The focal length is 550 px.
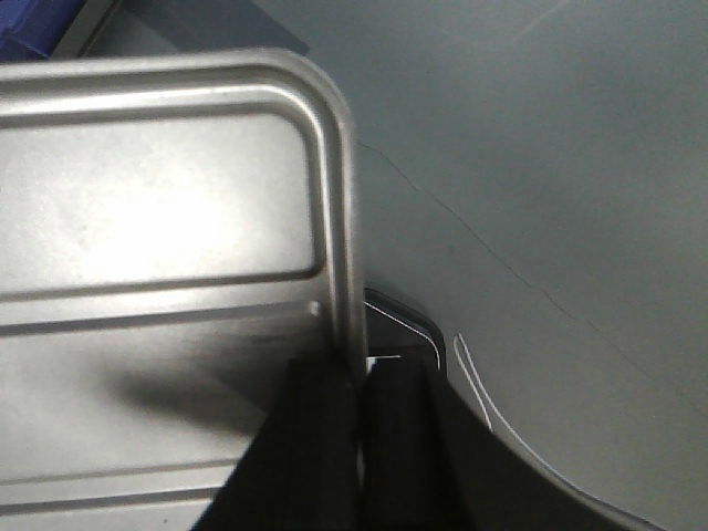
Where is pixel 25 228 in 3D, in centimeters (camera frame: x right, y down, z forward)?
(-6.4, -0.4, 10.9)

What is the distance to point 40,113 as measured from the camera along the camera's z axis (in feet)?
0.335

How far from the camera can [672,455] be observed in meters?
1.272

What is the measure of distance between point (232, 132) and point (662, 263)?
123.2cm

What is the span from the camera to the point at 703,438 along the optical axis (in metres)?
0.898

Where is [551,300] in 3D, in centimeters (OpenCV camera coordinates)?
(35.1, 9.4, 97.5)

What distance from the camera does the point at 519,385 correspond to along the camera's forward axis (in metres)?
1.069

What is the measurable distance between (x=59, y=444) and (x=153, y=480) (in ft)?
0.070

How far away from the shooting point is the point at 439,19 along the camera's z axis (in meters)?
0.977

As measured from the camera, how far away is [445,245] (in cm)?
99.4

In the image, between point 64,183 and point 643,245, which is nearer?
point 64,183

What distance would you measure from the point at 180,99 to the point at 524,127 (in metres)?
0.927

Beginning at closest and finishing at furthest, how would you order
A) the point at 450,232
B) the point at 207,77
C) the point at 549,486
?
the point at 549,486
the point at 207,77
the point at 450,232

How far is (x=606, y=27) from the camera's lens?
104.1 centimetres

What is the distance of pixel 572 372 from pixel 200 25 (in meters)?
0.943

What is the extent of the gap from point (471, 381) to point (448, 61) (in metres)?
0.612

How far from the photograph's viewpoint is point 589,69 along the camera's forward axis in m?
0.967

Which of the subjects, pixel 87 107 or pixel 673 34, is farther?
pixel 673 34

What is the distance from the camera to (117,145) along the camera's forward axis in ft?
0.345

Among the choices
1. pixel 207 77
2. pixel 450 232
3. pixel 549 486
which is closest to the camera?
pixel 549 486

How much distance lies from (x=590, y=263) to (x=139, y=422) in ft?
3.206

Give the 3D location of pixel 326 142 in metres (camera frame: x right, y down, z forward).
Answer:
(-0.005, -0.020, 0.105)

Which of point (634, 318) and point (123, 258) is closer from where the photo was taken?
point (123, 258)
